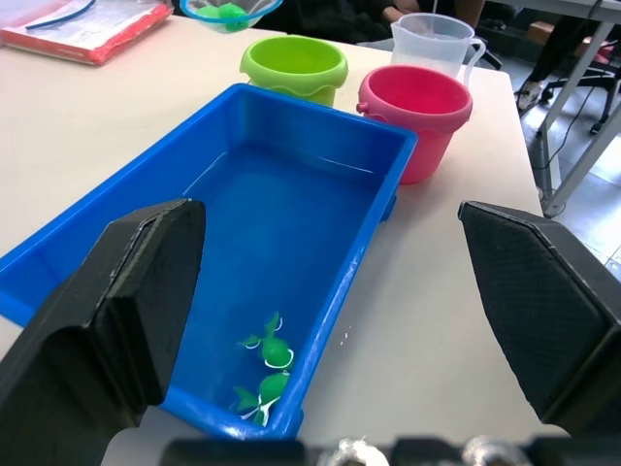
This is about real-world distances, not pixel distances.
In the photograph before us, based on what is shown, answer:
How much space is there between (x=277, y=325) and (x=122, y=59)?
504 millimetres

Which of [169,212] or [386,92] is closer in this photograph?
[169,212]

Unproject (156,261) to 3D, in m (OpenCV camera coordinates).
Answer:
(-0.026, 0.005, 0.064)

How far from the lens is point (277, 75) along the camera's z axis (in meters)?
0.362

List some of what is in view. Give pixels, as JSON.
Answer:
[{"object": "clear cup", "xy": [433, 38]}]

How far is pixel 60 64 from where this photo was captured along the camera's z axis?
53.9cm

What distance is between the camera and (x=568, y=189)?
1.400 meters

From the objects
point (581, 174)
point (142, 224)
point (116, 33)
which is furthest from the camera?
point (581, 174)

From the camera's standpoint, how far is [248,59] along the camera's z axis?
0.373 metres

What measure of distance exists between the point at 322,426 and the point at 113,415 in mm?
170

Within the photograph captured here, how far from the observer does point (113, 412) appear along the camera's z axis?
0.205 ft

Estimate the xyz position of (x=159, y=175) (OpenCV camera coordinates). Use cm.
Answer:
(-11.2, -4.3, 28.9)

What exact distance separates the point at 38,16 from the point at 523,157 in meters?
0.776

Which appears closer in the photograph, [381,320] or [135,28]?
[381,320]

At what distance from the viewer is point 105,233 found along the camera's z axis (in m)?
0.068

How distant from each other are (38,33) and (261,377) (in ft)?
2.100

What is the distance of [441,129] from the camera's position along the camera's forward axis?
1.084 ft

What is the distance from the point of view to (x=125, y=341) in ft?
0.197
